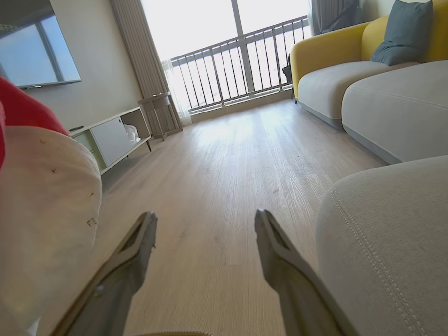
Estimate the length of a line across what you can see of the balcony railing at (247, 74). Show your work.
Actual span ≈ 81.3 cm
Edge pixels: (236, 37), (254, 95)
Span in pixels = √((254 - 236)² + (95 - 37)²) = 61 px
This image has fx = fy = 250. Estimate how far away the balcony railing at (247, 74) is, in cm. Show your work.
Depth = focal length · actual span / span in pixels = 250 · 81.3 / 61 = 333.2 cm
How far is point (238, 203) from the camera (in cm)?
116.3
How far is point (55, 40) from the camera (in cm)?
204.3
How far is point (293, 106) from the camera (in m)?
2.69
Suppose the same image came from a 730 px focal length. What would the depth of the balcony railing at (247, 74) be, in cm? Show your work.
Depth = focal length · actual span / span in pixels = 730 · 81.3 / 61 = 972.9 cm
